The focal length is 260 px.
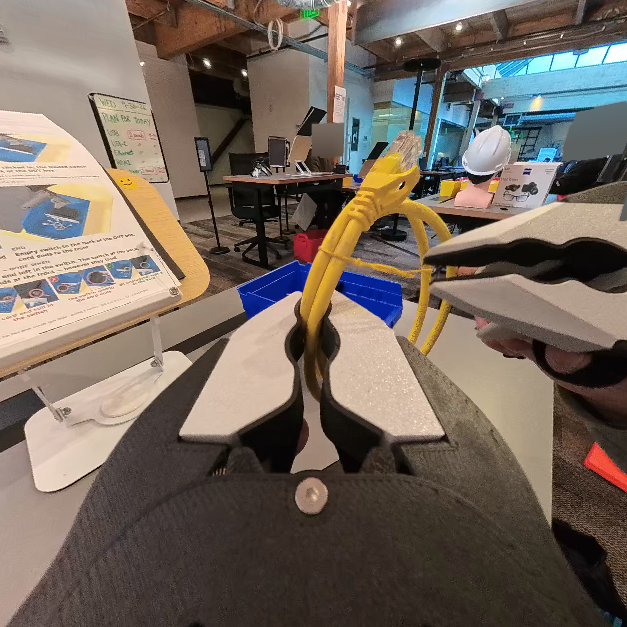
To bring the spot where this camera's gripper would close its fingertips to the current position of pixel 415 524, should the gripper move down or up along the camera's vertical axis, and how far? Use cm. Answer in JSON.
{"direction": "down", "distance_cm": 4.7}

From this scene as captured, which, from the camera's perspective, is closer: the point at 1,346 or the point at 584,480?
the point at 1,346

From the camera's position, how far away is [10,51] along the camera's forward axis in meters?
2.709

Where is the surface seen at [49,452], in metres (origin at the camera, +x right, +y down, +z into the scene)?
(-0.347, 0.182, 0.345)

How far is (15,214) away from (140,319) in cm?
17.8

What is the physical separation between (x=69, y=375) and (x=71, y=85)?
4.559 m

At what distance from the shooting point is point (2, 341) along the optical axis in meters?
0.259

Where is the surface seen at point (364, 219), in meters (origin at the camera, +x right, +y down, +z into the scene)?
(0.019, -0.034, 0.095)

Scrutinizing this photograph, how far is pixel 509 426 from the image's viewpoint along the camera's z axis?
1.245 feet

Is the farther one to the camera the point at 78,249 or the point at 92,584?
the point at 78,249

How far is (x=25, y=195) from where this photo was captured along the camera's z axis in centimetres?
32.2

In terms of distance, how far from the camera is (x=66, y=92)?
3095mm

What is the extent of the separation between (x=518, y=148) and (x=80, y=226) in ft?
18.178

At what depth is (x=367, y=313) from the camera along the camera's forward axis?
106mm

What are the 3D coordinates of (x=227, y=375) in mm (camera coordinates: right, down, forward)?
(-26, 19, 79)

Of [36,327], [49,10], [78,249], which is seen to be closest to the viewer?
[36,327]

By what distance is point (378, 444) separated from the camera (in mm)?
63

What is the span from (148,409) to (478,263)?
0.131m

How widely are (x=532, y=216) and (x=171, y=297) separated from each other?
0.382 m

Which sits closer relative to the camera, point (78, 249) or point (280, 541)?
point (280, 541)

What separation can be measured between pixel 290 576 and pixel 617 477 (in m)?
1.531

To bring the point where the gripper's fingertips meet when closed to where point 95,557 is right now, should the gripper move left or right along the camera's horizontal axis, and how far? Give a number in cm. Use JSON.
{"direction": "left", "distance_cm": 3.7}

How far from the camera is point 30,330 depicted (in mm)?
274

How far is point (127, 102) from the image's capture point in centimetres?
113.3

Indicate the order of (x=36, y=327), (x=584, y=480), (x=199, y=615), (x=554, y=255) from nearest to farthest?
(x=199, y=615) → (x=554, y=255) → (x=36, y=327) → (x=584, y=480)

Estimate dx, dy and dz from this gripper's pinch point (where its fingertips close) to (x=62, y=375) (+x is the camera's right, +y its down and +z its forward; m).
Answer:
(-0.449, 0.122, 0.329)

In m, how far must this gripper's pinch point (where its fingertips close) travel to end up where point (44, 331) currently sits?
0.319
